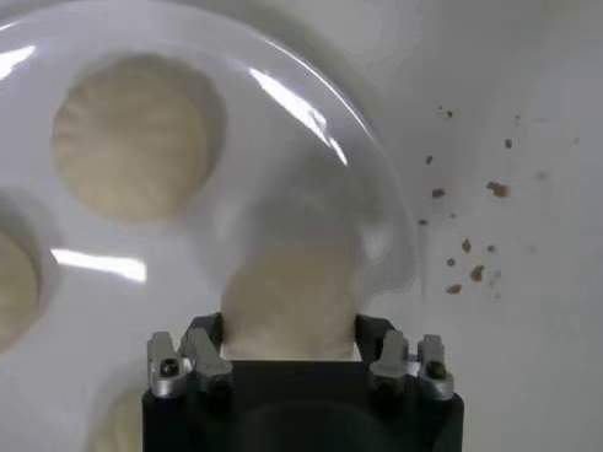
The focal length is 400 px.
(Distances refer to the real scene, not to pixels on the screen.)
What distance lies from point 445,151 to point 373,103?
0.055m

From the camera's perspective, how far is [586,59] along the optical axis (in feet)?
0.883

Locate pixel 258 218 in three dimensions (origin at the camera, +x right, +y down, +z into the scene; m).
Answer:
(-0.026, -0.005, 0.240)

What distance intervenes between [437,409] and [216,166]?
164 millimetres

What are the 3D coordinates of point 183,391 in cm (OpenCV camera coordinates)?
(-4.3, 6.0, 14.2)

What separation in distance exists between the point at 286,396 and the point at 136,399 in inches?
5.48

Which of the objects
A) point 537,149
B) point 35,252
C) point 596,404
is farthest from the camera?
point 596,404

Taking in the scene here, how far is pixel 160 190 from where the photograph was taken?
20.7 centimetres

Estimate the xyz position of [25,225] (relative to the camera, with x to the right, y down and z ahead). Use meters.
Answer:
(-0.158, 0.000, 0.217)

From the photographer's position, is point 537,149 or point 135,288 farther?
point 537,149

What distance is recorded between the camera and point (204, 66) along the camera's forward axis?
0.215m

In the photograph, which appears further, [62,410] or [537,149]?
[537,149]

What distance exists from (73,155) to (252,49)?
0.109 metres

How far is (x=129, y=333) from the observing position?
0.235 m

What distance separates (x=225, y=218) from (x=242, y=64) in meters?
0.087

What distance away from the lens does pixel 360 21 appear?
0.798 feet

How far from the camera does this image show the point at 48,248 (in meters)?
0.221

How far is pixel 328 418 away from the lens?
0.439 ft

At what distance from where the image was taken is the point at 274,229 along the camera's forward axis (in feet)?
0.794

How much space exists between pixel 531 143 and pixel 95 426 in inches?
12.92

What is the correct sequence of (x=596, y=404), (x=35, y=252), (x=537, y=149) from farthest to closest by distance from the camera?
(x=596, y=404), (x=537, y=149), (x=35, y=252)

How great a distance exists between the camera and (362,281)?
253mm

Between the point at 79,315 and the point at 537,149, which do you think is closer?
the point at 79,315
